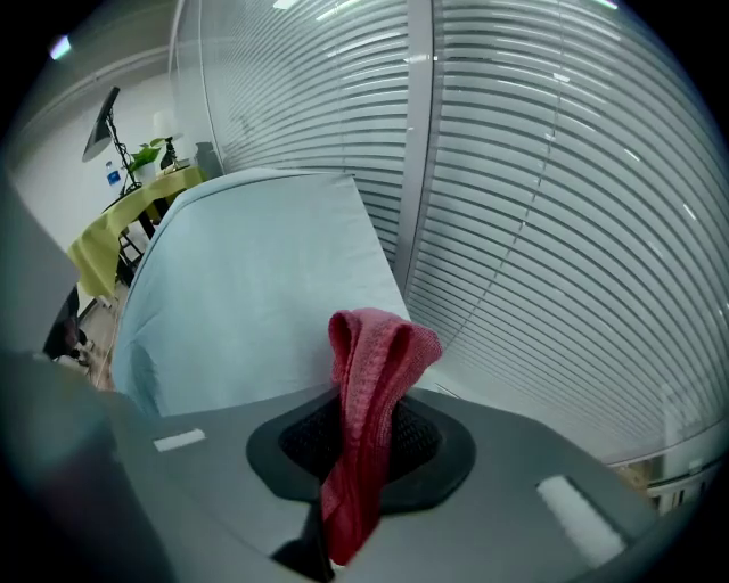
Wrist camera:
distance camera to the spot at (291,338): 0.117 metres.
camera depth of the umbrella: Not in frame.
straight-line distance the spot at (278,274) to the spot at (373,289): 0.085 metres.
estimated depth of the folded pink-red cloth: 0.069 metres.
